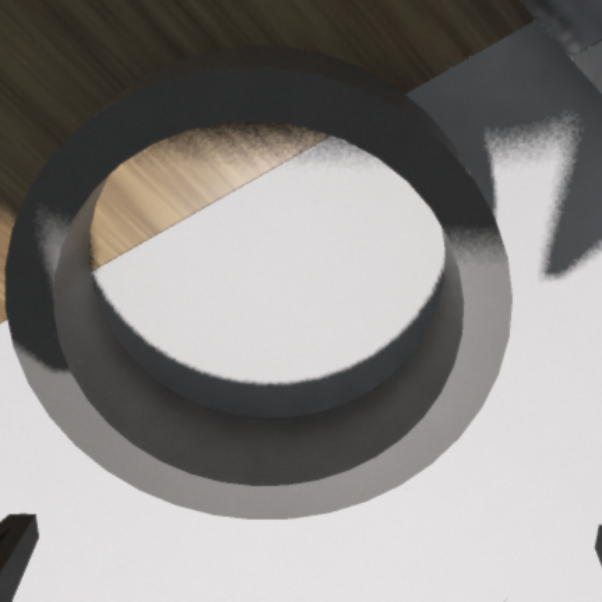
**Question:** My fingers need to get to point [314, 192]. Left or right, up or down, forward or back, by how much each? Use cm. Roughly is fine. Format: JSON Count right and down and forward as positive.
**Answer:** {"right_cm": 0, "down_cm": -4, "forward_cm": 5}

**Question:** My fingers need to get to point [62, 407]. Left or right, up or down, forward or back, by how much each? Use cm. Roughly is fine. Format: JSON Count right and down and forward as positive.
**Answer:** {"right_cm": -5, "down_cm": 0, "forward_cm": 3}

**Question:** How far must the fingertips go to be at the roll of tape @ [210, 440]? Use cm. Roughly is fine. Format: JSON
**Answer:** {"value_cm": 5}

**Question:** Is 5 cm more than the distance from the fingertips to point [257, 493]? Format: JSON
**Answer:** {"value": true}

